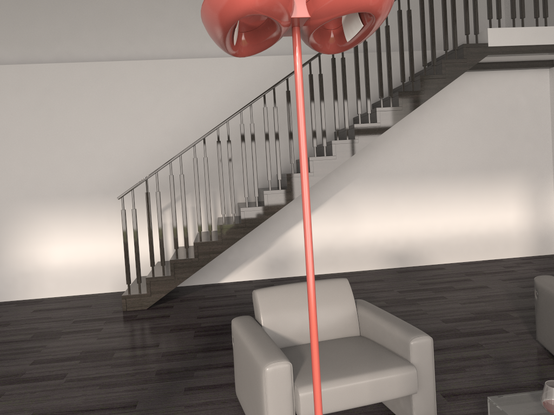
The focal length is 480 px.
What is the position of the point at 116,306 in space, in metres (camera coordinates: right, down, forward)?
(-1.86, 1.36, 5.55)

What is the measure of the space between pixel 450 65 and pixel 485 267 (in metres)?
2.71

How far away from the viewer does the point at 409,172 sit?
6689mm

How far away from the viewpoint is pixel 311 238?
3.01ft

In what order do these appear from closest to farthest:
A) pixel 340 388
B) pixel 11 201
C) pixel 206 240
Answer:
pixel 340 388, pixel 206 240, pixel 11 201

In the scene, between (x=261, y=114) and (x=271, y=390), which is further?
(x=261, y=114)

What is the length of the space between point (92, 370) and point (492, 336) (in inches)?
126

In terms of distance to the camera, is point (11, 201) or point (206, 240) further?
point (11, 201)

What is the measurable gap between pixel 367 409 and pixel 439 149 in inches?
183

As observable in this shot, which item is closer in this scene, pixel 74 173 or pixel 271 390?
pixel 271 390

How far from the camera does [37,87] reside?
6.10 metres

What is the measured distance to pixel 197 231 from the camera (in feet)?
20.9

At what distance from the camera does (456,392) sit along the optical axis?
300cm

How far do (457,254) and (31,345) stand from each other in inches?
213

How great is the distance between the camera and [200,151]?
6354mm

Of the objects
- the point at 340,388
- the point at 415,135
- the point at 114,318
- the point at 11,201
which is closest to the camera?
the point at 340,388

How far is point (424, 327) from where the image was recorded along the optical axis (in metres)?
4.21

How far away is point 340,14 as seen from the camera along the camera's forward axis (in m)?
0.80

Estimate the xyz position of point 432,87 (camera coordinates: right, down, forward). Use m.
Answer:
(1.84, -1.20, 5.66)

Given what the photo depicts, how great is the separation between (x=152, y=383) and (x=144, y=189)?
331 centimetres

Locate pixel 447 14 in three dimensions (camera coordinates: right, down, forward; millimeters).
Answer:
(2751, -2818, 7726)

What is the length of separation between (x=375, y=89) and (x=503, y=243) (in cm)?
288

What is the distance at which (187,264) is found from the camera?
540 cm
